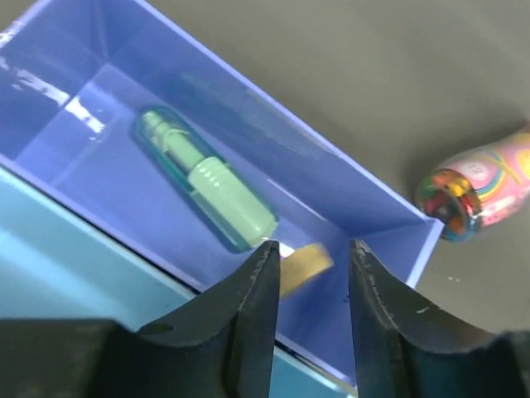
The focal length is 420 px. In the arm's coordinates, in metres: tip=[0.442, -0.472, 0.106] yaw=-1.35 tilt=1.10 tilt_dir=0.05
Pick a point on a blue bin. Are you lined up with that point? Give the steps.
Blue bin: pixel (55, 92)
Where the gripper would land if lowered vertically: (269, 261)
Gap right in the picture ≈ -0.101 m
Gap up in the picture ≈ 0.069 m
Picture right, in the arm's axes = (cos(yaw), sin(yaw)) = (cos(-1.35), sin(-1.35)) = (0.219, -0.976)
Picture up, in the arm's axes = (-sin(yaw), cos(yaw)) = (0.976, 0.219)
Move = gap right × picture right + gap up × picture up = -0.101 × (0.219, -0.976) + 0.069 × (0.976, 0.219) = (0.045, 0.114) m
New position = tip + move = (0.442, -0.472) + (0.045, 0.114) = (0.487, -0.358) m
Distance to move = √(0.045² + 0.114²) = 0.123 m
Lined up (within 0.02 m)? 0.123 ≥ 0.02, so no
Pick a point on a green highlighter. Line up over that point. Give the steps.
Green highlighter: pixel (245, 220)
Where the gripper would land if lowered vertically: (269, 261)
Gap right in the picture ≈ -0.015 m
Gap up in the picture ≈ 0.018 m
Picture right, in the arm's axes = (cos(yaw), sin(yaw)) = (cos(-1.35), sin(-1.35)) = (0.219, -0.976)
Picture up, in the arm's axes = (-sin(yaw), cos(yaw)) = (0.976, 0.219)
Move = gap right × picture right + gap up × picture up = -0.015 × (0.219, -0.976) + 0.018 × (0.976, 0.219) = (0.014, 0.019) m
New position = tip + move = (0.442, -0.472) + (0.014, 0.019) = (0.456, -0.453) m
Distance to move = √(0.014² + 0.019²) = 0.024 m
Already lined up (within 0.02 m)? 0.024 ≥ 0.02, so no
